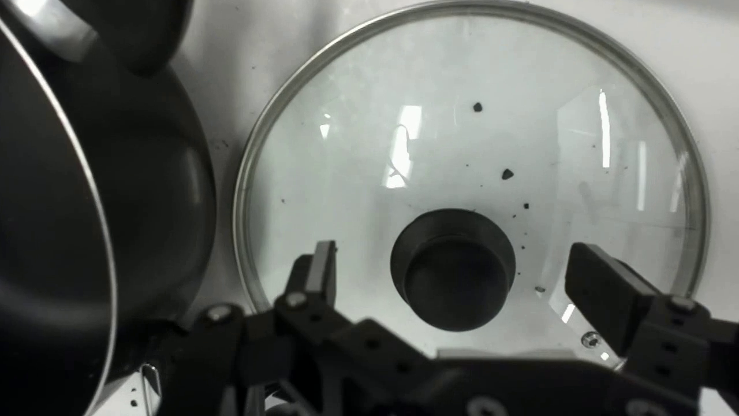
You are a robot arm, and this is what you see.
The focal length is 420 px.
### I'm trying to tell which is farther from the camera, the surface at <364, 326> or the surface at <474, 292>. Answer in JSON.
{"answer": "surface at <474, 292>"}

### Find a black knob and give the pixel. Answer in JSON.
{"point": [456, 277]}

